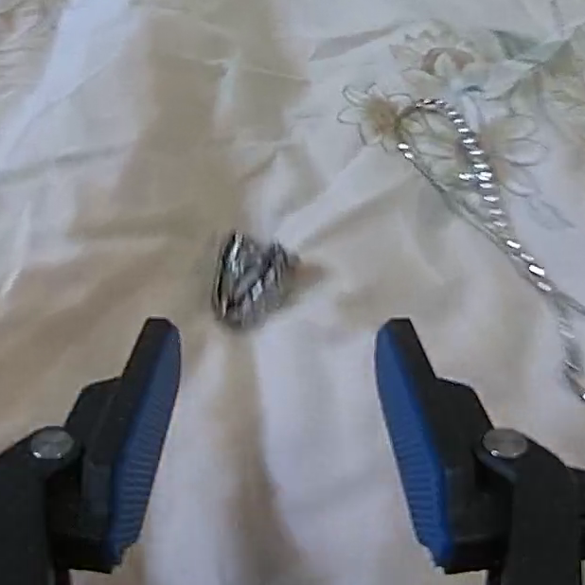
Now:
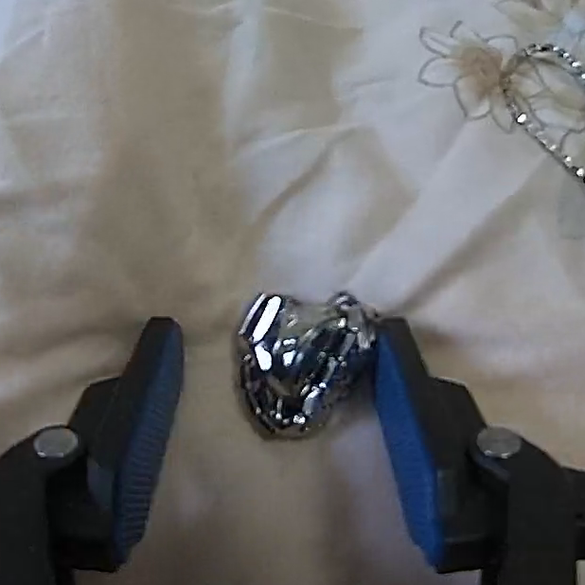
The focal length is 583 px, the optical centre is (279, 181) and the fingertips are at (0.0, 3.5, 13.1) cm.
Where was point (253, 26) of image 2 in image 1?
[233, 76]
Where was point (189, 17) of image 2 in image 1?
[197, 64]
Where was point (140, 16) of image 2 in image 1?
[167, 64]
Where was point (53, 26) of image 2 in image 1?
[113, 67]
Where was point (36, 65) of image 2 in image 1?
[103, 93]
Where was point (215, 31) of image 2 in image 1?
[211, 75]
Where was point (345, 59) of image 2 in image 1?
[293, 100]
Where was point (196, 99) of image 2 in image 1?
[198, 113]
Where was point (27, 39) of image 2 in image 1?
[96, 72]
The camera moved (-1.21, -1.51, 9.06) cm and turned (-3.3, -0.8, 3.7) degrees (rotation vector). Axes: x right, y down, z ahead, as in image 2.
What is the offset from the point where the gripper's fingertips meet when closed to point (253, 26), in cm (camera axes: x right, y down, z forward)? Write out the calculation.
Same point in image 1: (233, 76)
Lens distortion: small
With the camera's turn undone = (233, 76) rotated by (3.3, 0.8, -3.7) degrees = (233, 44)
Disparity in x = 233 - 253 = -20 px
Pixels from centre = 233 - 279 = -46 px
Depth = (focal length * move right - pixels from centre * move ahead) / disparity = (583 * (-1.21) - (-46) * 9.06) / (-20) = (-705.43 - (-416.76)) / (-20) = -288.67 / (-20) = 14.4 cm
Right of the camera = (x - centre x) * depth / focal length = (253 - 279) * 14.4 / 583 = -0.6 cm
Down from the camera = (y - centre y) * depth / focal length = (26 - 181) * 14.4 / 583 = -3.8 cm
Offset = (right, down, depth) - fingertips = (-0.6, -3.8, 14.4) - (0.0, 3.5, 13.1) = (-0.6, -7.3, 1.3) cm
Between the fingers? no
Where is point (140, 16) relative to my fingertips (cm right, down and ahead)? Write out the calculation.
Same point in image 1: (167, 64)
Lens distortion: small
With the camera's turn undone = (167, 64) rotated by (3.3, 0.8, -3.7) degrees = (166, 36)
Disparity in x = 166 - 140 = 26 px
Pixels from centre = 166 - 279 = -113 px
Depth = (focal length * move right - pixels from centre * move ahead) / disparity = (583 * (-1.21) - (-113) * 9.06) / 26 = (-705.43 - (-1023.78)) / 26 = 318.35 / 26 = 12.2 cm
Right of the camera ~ -3.0 cm
Down from the camera ~ -3.6 cm
Offset = (right, down, depth) - fingertips = (-3.0, -3.6, 12.2) - (0.0, 3.5, 13.1) = (-3.0, -7.1, -0.9) cm
Between the fingers? no
